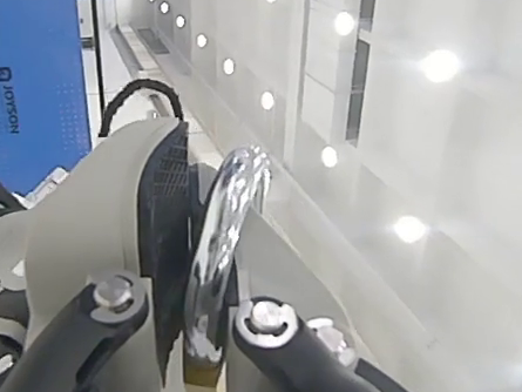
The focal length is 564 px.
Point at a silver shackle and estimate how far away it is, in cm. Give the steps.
Position in the image: (230, 219)
Endpoints: (192, 357), (250, 147)
Size in pixels = √((250 − 192)² + (357 − 147)²) = 218 px
Actual size ≈ 4.7 cm
Distance = focal length × actual size ÷ size in pixels = 564 × 4.7 ÷ 218 = 12.2 cm
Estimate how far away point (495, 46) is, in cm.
465.8
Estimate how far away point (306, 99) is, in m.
6.851
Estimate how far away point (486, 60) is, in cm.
474.4
